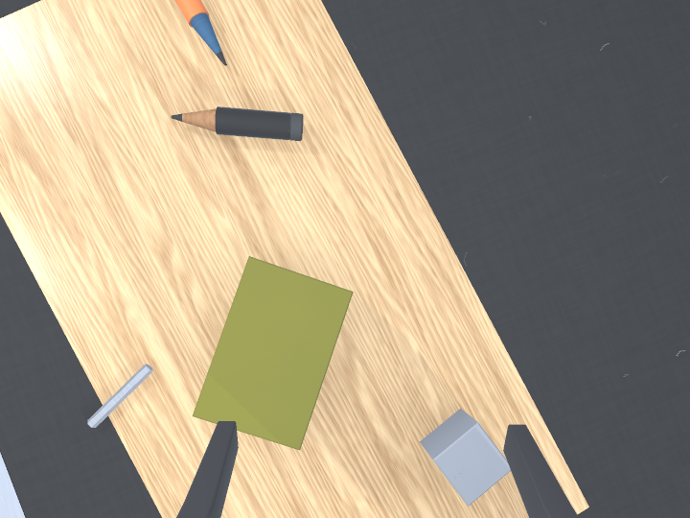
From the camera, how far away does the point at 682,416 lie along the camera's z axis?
37.3 centimetres

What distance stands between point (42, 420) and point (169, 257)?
135 millimetres

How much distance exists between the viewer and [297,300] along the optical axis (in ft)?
0.985

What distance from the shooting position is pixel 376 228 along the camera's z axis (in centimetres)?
35.9

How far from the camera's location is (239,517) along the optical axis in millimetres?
342

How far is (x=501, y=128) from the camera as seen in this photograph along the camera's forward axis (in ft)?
1.216

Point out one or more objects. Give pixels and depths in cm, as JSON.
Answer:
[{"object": "cube", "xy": [466, 456], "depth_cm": 31.9}, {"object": "box", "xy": [273, 353], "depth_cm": 29.8}, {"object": "marker", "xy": [247, 123], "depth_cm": 33.6}]

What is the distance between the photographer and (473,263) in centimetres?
36.4

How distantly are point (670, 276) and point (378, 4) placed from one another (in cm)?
29.6

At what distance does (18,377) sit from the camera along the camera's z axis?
1.095 feet

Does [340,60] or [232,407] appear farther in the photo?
[340,60]

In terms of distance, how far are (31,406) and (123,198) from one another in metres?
0.150

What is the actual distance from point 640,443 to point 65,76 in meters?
0.485

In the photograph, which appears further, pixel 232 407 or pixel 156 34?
pixel 156 34

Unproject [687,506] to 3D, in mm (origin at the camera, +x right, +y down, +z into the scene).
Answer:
(252, 182, 370)

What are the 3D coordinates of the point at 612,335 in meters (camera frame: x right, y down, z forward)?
(0.197, 0.056, 0.371)

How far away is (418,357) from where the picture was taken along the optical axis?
1.172ft

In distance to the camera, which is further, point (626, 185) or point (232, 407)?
point (626, 185)
